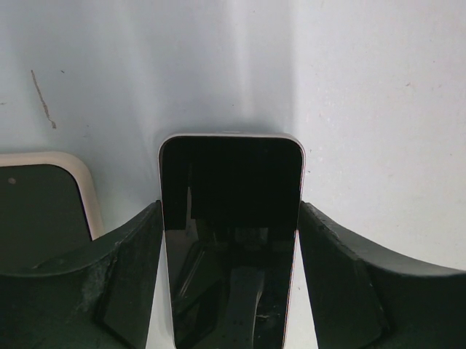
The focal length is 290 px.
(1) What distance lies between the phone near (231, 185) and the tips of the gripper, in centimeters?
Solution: 1.4 centimetres
